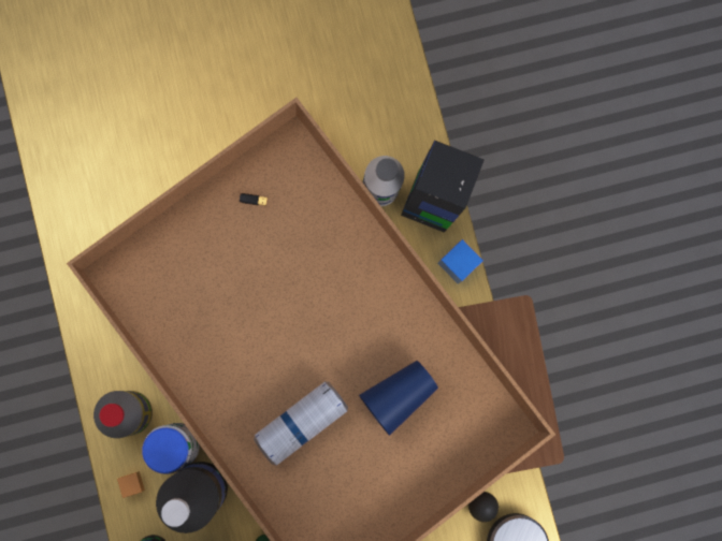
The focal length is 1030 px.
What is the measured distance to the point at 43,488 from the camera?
7.073ft

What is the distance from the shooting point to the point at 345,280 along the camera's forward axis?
1.513 metres

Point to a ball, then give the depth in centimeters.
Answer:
[484,507], 144.7 centimeters

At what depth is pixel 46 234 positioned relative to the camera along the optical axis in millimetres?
1501

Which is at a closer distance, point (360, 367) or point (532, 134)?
point (360, 367)

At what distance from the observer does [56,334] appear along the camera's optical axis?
2.194 meters

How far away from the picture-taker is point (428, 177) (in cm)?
132.9

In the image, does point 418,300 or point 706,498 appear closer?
point 418,300

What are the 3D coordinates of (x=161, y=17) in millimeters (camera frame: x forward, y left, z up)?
(1548, 301, 382)

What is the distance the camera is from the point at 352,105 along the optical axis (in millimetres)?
1548

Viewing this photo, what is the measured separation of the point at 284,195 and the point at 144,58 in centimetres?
29.7

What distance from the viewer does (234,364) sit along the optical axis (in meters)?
1.490

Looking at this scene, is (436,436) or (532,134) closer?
(436,436)

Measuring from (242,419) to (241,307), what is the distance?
162mm

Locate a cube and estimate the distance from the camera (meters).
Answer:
(130, 484), 1.438 meters

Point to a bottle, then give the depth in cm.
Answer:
(191, 497), 123.8 cm

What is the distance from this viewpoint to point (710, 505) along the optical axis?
2227mm

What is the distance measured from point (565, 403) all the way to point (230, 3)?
1.164 m

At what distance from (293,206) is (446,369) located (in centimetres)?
32.9

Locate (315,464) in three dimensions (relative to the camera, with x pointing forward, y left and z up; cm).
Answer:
(148.0, 6.6, -27.9)
